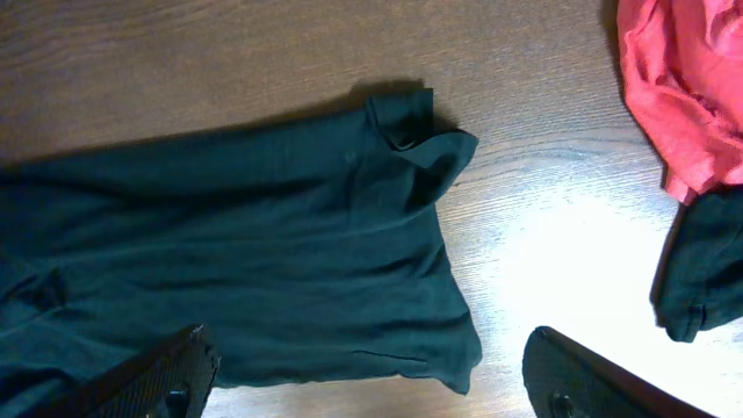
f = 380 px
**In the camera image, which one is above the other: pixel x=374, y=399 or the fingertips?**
the fingertips

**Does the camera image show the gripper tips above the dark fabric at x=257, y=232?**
no

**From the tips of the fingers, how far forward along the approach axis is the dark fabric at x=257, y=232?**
21 cm

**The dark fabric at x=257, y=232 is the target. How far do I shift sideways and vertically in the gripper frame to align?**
left 10 cm, then down 8 cm

